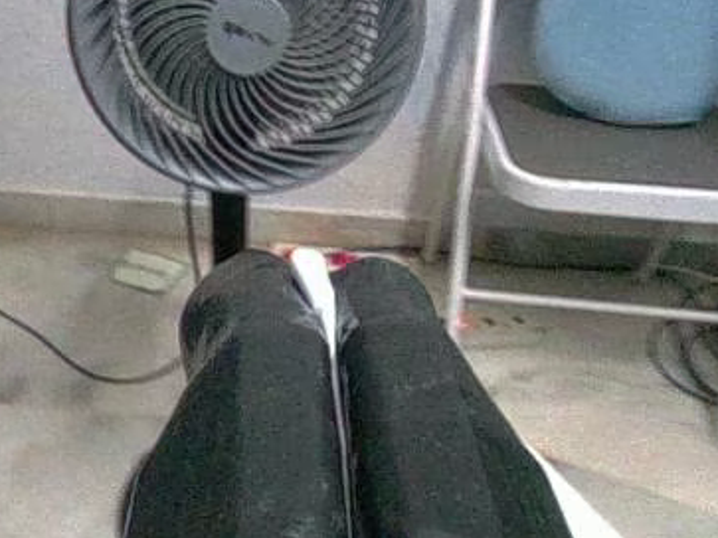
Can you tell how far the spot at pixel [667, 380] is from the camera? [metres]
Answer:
About 1.237 metres from the camera.
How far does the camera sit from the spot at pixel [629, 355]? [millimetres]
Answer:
Estimated at 1276 millimetres.
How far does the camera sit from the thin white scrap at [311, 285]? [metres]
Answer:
I'd estimate 0.092 metres.
